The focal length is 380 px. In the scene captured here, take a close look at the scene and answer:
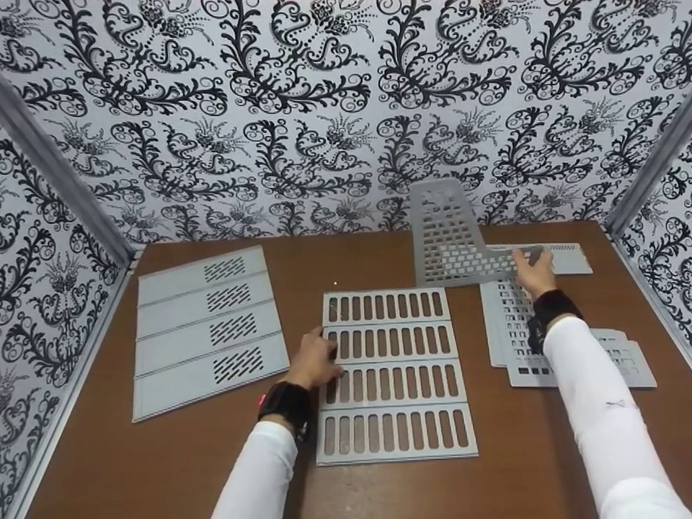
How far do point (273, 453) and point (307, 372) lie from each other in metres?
0.126

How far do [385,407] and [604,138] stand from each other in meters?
0.671

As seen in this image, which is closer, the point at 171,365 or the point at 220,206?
the point at 171,365

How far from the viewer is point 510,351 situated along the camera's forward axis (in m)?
0.675

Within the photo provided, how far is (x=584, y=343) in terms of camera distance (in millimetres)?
475

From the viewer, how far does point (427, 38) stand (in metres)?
0.553

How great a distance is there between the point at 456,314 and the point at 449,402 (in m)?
0.179

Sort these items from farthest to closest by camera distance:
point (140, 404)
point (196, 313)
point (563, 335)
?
point (196, 313), point (140, 404), point (563, 335)

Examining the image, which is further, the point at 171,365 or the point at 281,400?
the point at 171,365

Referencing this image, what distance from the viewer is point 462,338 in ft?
2.326

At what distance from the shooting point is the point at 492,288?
770mm

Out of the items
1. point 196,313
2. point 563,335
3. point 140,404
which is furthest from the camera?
point 196,313

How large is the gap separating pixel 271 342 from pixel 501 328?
444mm

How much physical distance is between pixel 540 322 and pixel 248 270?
0.603m

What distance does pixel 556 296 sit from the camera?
1.876 feet

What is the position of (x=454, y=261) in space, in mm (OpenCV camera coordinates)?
(217, 3, 733)

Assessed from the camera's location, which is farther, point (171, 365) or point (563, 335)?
point (171, 365)

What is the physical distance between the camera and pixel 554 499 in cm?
50.1

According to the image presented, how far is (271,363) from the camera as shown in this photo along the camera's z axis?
2.331ft

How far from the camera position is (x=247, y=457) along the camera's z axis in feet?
1.544

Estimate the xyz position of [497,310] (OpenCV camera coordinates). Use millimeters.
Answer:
(305, 102, 735)

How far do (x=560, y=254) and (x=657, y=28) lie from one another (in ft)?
1.425

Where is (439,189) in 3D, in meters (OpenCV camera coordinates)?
(0.156, -0.117, 0.616)
